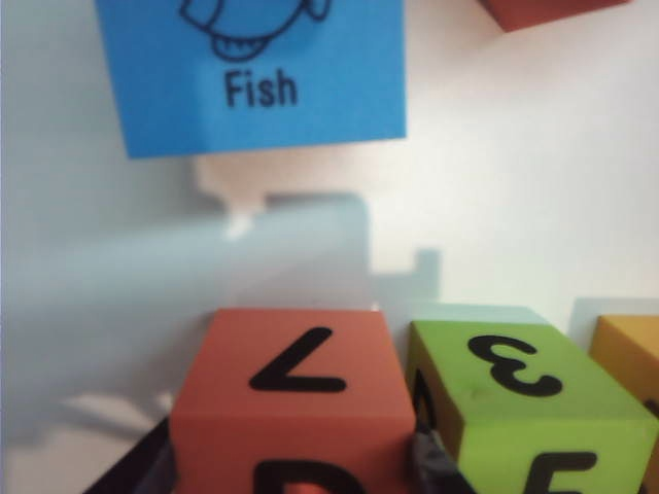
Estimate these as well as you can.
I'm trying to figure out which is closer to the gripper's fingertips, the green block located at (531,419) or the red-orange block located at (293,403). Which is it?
red-orange block

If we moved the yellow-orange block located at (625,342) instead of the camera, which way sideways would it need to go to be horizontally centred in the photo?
left

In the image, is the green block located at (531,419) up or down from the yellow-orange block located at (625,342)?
down

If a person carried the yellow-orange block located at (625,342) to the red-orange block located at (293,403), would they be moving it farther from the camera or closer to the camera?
closer

